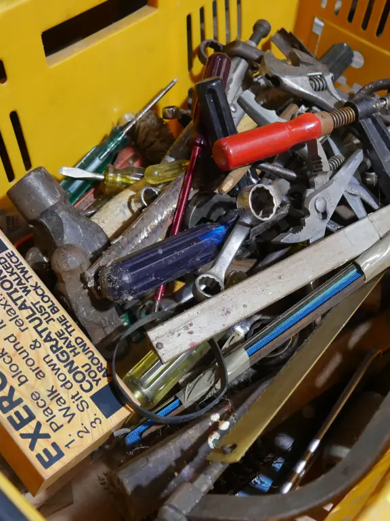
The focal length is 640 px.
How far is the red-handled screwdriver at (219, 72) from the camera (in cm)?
53.3
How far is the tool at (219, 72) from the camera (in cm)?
53.3
